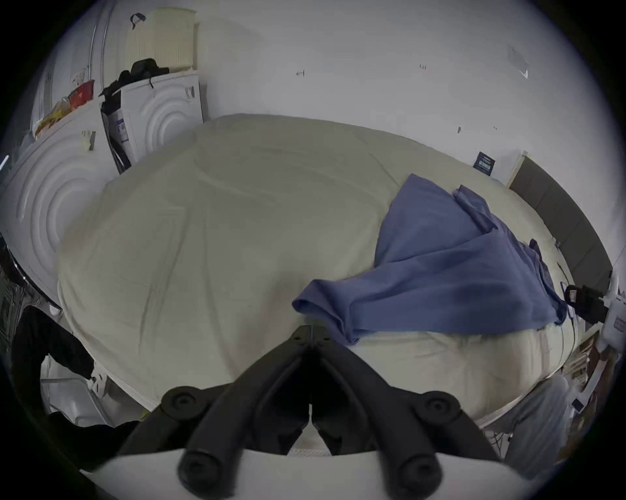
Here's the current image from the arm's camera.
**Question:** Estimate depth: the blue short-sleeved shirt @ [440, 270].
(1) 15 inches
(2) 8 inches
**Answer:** (2) 8 inches

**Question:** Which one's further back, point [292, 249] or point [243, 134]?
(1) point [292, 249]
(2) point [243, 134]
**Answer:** (2) point [243, 134]

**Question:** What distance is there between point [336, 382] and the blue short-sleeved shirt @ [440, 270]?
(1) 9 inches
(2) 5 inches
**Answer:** (1) 9 inches

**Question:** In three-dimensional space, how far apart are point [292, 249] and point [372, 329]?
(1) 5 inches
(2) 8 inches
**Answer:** (1) 5 inches

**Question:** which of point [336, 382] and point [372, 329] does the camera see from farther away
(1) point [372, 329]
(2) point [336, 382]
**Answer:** (1) point [372, 329]

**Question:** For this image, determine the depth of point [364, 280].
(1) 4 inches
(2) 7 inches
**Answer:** (2) 7 inches

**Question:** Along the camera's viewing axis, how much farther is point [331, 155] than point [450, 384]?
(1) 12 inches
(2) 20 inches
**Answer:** (1) 12 inches

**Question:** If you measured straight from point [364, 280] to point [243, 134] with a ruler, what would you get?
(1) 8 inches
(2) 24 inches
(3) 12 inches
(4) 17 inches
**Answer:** (2) 24 inches

